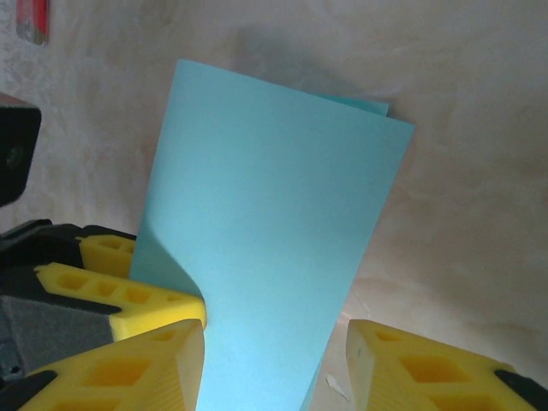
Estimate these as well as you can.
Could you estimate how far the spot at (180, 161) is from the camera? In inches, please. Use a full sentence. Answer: The distance between the lens and the spot at (180, 161) is 5.2 inches.
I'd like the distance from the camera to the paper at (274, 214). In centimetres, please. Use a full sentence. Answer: From where the picture was taken, the paper at (274, 214) is about 12.5 centimetres away.
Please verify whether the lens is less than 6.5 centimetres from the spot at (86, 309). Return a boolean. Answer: false
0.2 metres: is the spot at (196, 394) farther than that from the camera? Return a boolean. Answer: false
